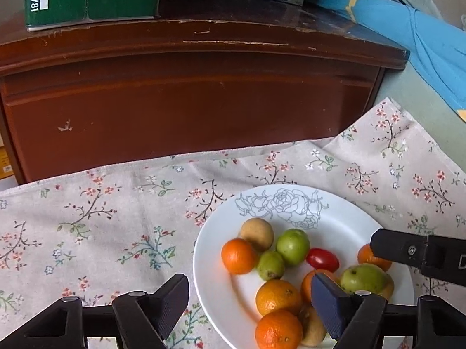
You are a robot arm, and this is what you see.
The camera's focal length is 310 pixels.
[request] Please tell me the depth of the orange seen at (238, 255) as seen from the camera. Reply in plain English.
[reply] The orange seen at (238, 255) lies at roughly 9.4 in from the camera.
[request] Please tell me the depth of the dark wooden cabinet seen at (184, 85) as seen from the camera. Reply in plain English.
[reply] The dark wooden cabinet seen at (184, 85) lies at roughly 10.9 in from the camera.
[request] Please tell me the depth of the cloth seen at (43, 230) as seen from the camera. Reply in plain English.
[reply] The cloth seen at (43, 230) lies at roughly 9.8 in from the camera.
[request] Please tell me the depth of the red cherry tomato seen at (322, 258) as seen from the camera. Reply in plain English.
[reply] The red cherry tomato seen at (322, 258) lies at roughly 10.3 in from the camera.
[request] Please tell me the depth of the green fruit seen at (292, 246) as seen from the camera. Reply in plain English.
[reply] The green fruit seen at (292, 246) lies at roughly 10.0 in from the camera.
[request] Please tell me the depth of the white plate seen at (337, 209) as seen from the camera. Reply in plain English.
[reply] The white plate seen at (337, 209) lies at roughly 12.7 in from the camera.
